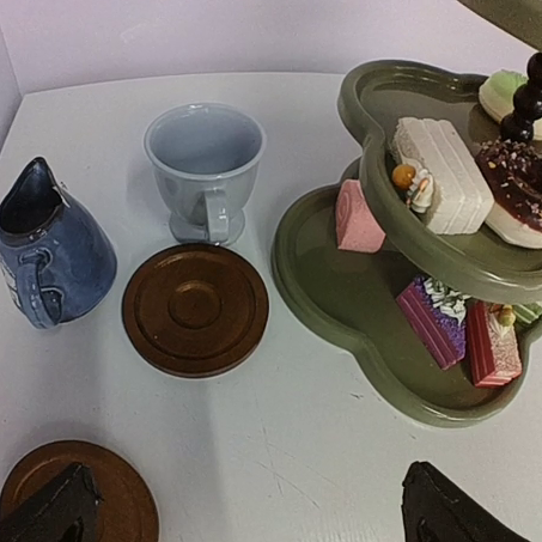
Query: Is the dark-blue cup currently positioned right of the claw? Reply YES or NO.
Result: NO
Query: If the brown saucer at 196,304 stays put, which way does the dark-blue cup go to reach it, right or left?
Result: right
